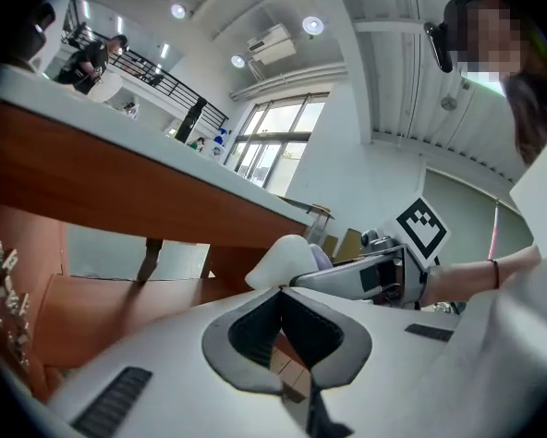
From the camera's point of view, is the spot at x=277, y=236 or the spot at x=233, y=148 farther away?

The spot at x=233, y=148.

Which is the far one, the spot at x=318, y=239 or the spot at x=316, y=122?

The spot at x=316, y=122.

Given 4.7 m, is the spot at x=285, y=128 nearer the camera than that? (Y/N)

Y.

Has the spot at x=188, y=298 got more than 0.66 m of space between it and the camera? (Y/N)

N.

